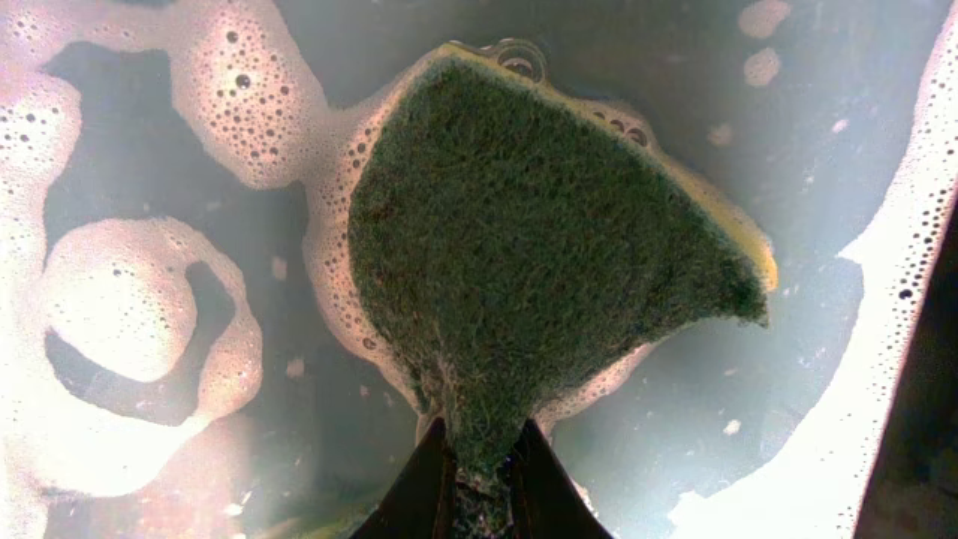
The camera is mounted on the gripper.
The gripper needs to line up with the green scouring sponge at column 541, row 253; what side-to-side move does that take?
0.4 in right.
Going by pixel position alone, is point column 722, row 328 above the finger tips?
Yes.
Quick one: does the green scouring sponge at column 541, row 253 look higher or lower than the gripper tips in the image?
Higher.
